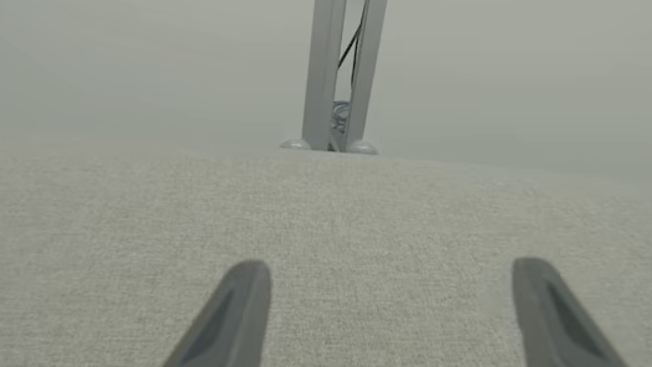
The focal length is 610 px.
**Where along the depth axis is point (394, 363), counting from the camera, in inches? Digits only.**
9.0

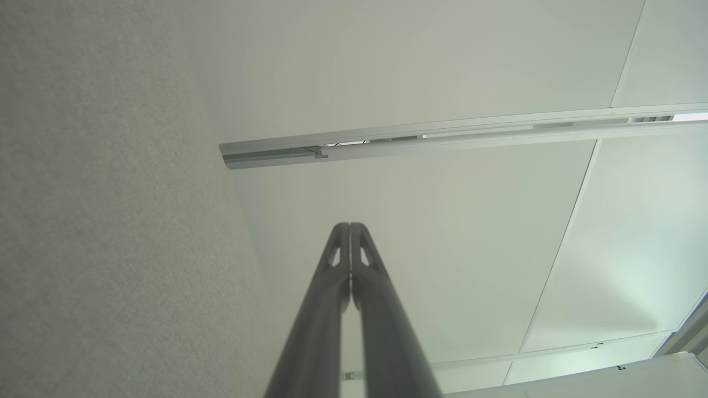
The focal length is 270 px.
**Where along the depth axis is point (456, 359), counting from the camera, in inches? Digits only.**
44.0

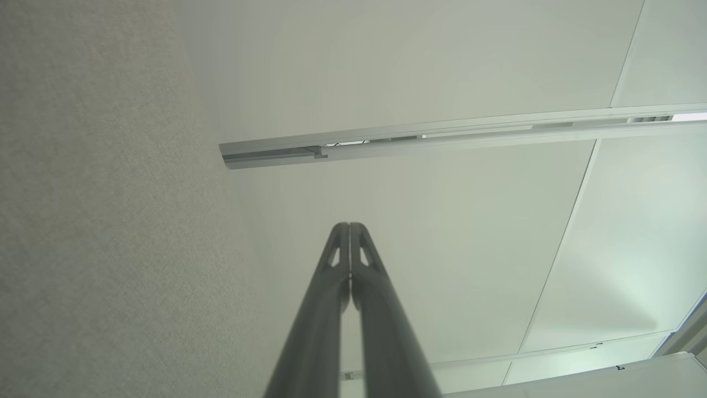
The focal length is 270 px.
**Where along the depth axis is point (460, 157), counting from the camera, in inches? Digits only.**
27.1

